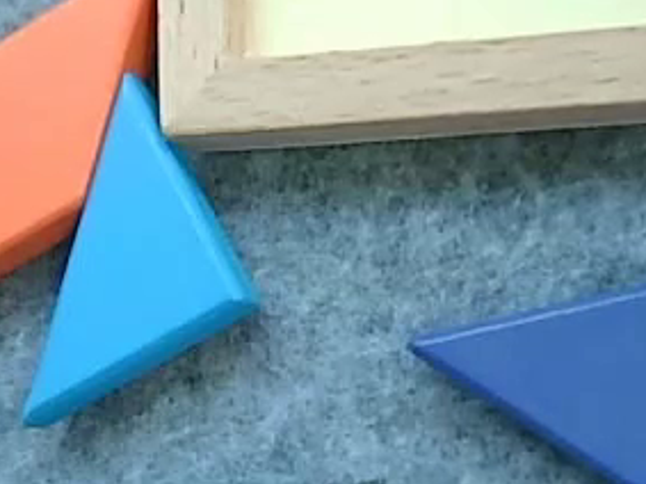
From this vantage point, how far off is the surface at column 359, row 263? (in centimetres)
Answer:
13.7
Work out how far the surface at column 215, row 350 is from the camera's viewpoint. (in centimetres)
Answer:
14.0
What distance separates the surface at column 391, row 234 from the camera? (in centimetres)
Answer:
13.7
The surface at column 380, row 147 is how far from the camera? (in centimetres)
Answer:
13.9
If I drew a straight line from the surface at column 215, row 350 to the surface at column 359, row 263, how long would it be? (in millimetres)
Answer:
23
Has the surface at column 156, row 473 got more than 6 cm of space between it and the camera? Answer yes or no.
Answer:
Yes
